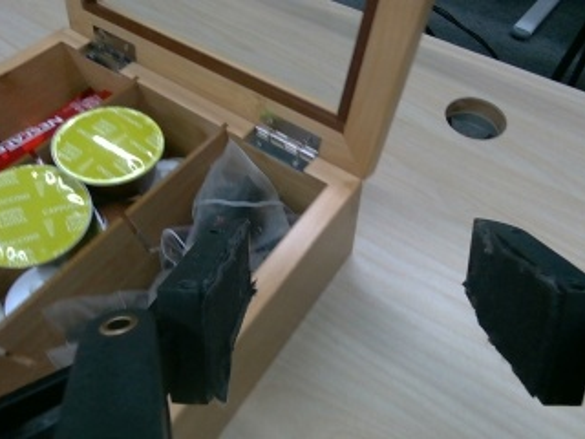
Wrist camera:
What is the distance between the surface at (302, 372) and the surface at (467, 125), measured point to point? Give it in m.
0.240
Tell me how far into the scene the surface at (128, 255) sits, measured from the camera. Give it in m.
0.200
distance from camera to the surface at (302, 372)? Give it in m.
0.217
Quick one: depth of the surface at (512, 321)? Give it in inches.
2.8
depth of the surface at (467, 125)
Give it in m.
0.323
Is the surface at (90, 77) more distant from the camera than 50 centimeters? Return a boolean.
false
